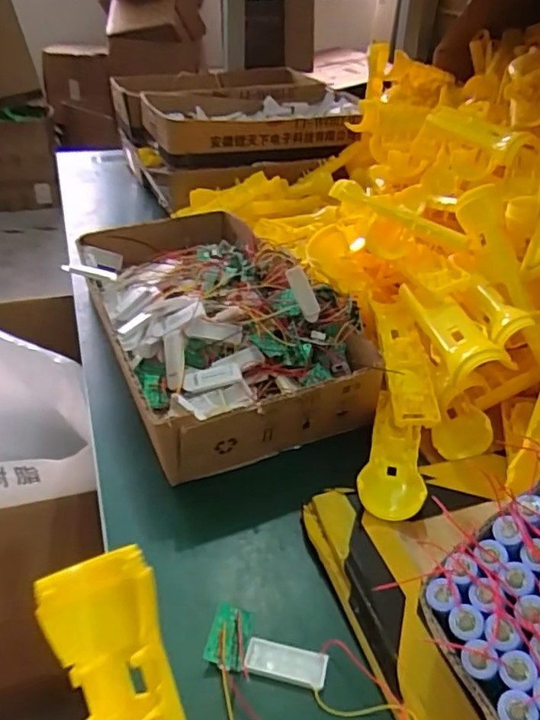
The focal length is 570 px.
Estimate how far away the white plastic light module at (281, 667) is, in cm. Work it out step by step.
Edges: (245, 654), (326, 674)
Physical size ≈ 5.3 cm
Size in pixels = √((326 - 245)² + (674 - 654)²) = 83 px
Distance from the camera = focal length · physical size / size in pixels = 570 · 5.3 / 83 = 36.4 cm
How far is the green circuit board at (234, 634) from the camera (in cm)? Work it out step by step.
Edges: (235, 607), (217, 667)
Physical size ≈ 4.0 cm
Size in pixels = √((235 - 217)² + (667 - 607)²) = 63 px
Distance from the camera = focal length · physical size / size in pixels = 570 · 4.0 / 63 = 36.2 cm
